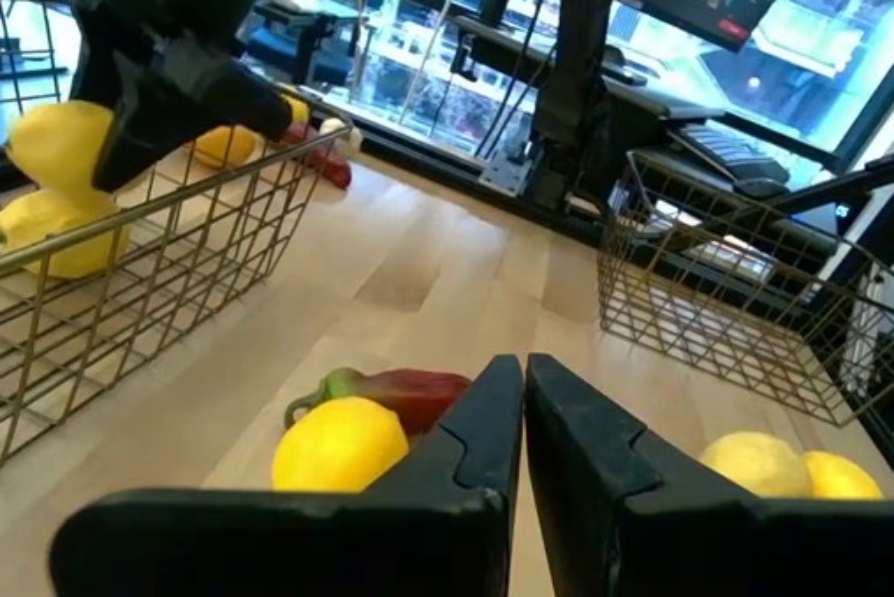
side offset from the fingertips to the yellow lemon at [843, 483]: 233 millimetres to the right
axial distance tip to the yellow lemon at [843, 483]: 195 millimetres
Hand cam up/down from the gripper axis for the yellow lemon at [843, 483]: down
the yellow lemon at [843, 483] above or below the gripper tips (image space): below
